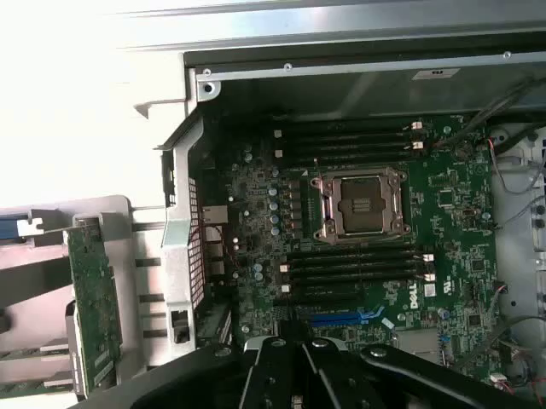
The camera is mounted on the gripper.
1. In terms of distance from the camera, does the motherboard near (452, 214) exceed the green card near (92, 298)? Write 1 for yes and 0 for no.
1
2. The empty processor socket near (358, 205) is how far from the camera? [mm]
353
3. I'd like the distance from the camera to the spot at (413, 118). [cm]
35.5
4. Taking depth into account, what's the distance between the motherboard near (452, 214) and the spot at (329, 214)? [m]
0.133
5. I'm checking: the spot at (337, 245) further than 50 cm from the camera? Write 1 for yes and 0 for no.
0
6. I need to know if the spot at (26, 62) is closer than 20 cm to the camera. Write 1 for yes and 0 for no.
0
